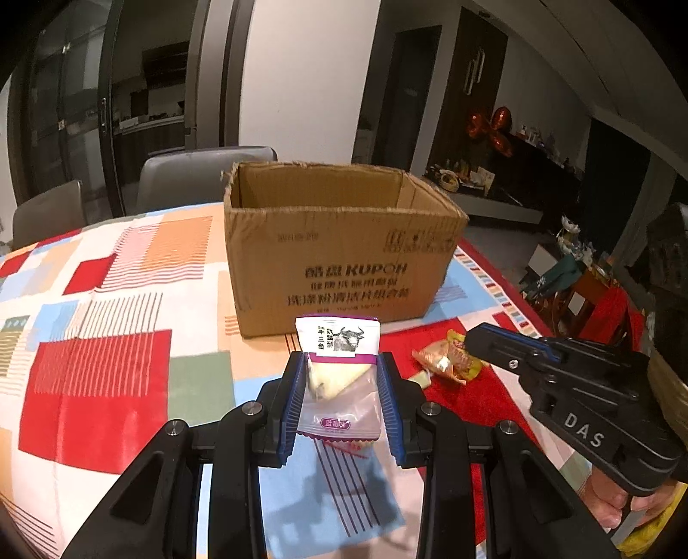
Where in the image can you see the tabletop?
(107, 365)

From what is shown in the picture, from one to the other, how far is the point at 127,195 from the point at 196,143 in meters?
1.805

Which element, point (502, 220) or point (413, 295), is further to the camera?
point (502, 220)

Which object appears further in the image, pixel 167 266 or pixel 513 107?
pixel 513 107

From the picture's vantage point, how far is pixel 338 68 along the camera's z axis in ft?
3.001

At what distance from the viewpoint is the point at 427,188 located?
0.302 m

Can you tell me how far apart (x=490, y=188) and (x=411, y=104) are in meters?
1.249

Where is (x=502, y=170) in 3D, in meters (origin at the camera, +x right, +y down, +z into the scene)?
(1.762, -1.341, 2.278)

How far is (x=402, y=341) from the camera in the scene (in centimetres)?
30.7

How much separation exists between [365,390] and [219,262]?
331mm

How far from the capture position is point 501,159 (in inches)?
86.05

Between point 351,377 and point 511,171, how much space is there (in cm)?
325.5

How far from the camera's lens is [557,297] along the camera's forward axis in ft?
1.553

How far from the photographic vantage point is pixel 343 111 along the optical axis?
3.564 feet

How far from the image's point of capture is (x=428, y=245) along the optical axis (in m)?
0.249

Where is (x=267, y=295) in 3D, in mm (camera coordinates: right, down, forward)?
(-68, 3, 238)

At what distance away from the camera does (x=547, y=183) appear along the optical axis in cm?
250.9

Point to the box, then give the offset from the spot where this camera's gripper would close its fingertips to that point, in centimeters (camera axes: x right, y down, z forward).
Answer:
[344, 266], offset (0.3, -5.8, 10.9)

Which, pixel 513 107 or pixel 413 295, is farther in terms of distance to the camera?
pixel 513 107
